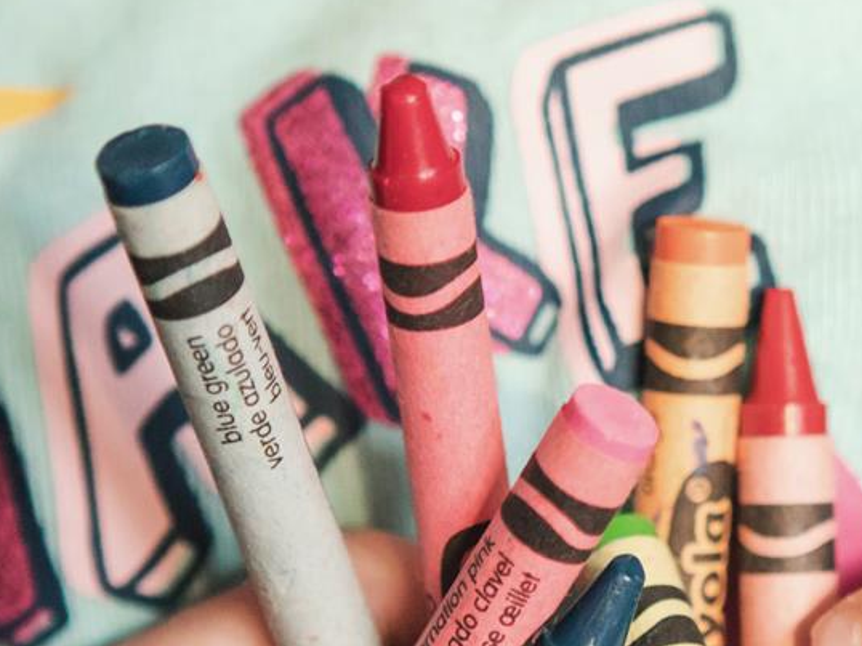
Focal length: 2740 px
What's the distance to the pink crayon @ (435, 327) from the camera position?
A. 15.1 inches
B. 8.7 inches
B
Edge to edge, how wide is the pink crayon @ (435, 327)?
0.3 inches
